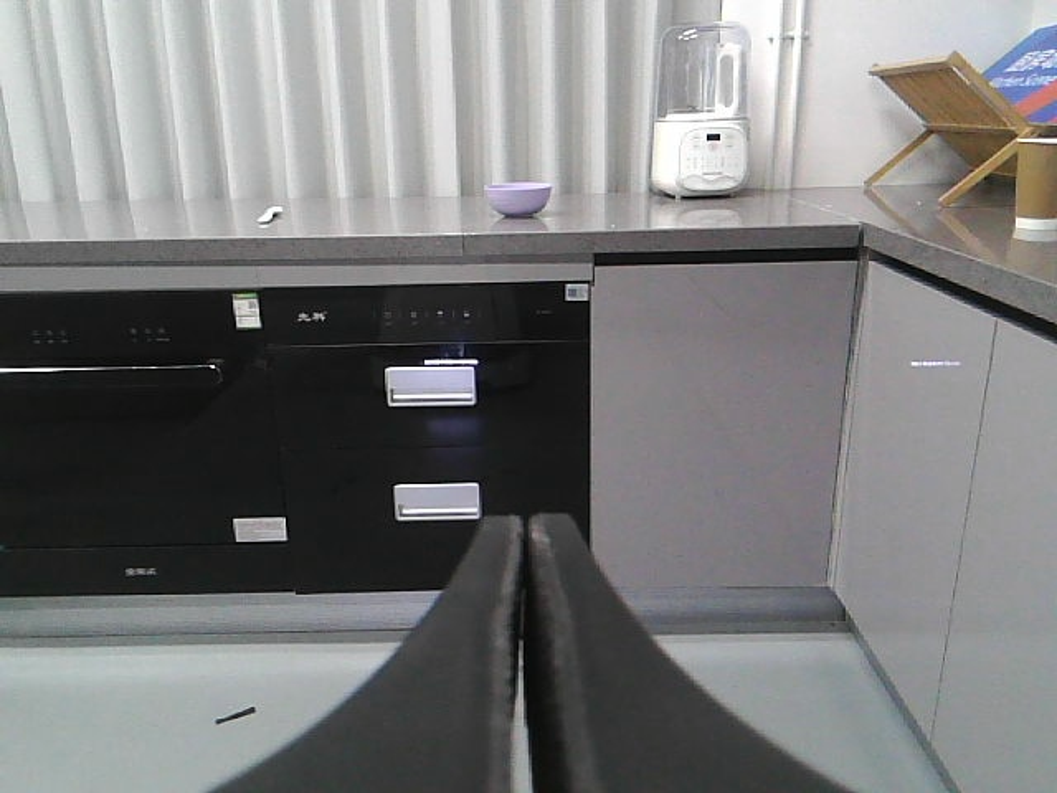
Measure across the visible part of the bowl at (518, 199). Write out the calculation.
Real size ≈ 11.7 cm
Edges: (488, 199), (549, 199)
Apparent size = 549 − 488 = 61 px
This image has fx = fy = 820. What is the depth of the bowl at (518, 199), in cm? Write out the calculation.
Distance from the camera = focal length × real size / apparent size = 820 × 11.7 / 61 = 157.3 cm
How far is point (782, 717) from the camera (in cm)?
144.4
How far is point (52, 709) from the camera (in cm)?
151.4
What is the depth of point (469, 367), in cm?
150.3
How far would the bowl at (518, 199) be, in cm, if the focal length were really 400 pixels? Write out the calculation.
Distance from the camera = focal length × real size / apparent size = 400 × 11.7 / 61 = 76.7 cm
